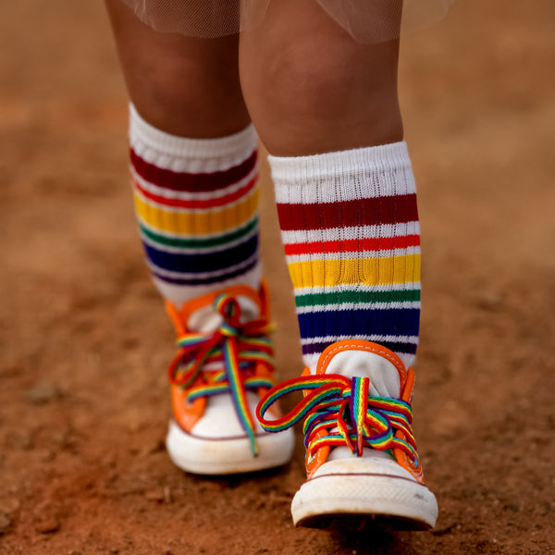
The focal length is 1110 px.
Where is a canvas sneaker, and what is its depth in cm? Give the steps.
Pixel: (357, 440)
Opposite edges: (335, 344), (376, 524)
Span in the image = √((376 - 335)² + (524 - 344)²) = 185 px
Real span ≈ 9.3 cm
Distance = focal length × real span / span in the image = 1110 × 9.3 / 185 = 55.8 cm
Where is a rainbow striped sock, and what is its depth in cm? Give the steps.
Pixel: (352, 246)
Opposite edges: (338, 152), (365, 339)
Span in the image = √((365 - 338)² + (339 - 152)²) = 189 px
Real span ≈ 9.7 cm
Distance = focal length × real span / span in the image = 1110 × 9.7 / 189 = 57.0 cm
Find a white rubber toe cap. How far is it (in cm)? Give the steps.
Pixel: (363, 495)
Opposite edges: (297, 493), (434, 497)
Span in the image = √((434 - 297)² + (497 - 493)²) = 137 px
Real span ≈ 6.6 cm
Distance = focal length × real span / span in the image = 1110 × 6.6 / 137 = 53.5 cm
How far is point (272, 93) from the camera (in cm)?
55.3
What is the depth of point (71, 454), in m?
0.74
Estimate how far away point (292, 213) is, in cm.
57.3
